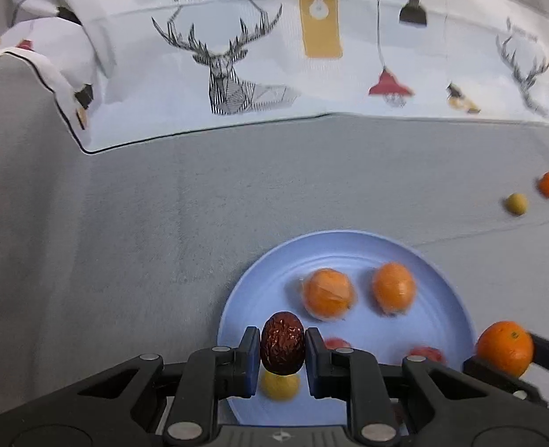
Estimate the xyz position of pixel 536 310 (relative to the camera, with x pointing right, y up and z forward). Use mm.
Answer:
(270, -82, 250)

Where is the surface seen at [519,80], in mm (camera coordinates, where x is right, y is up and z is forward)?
(507, 319, 503)

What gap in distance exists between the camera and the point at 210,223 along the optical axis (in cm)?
30.4

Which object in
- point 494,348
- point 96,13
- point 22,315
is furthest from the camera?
point 96,13

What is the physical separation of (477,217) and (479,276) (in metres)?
0.080

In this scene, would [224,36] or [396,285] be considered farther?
[224,36]

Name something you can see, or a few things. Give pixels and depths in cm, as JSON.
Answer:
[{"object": "wrinkled dark-red dried date", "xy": [283, 343], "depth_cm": 13.1}]

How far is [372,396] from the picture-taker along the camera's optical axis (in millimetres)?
69

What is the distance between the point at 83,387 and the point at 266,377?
0.153 m

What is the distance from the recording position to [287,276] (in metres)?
0.259

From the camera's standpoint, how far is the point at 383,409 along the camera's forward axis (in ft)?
0.207

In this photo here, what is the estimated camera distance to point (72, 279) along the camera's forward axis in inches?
10.21

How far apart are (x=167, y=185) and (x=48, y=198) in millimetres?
130

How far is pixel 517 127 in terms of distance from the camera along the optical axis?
45.6 centimetres

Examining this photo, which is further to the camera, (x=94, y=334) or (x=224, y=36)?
(x=224, y=36)

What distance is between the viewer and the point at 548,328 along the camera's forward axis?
23.7 cm

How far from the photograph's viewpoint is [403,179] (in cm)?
35.3

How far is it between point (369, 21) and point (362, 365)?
0.527 metres
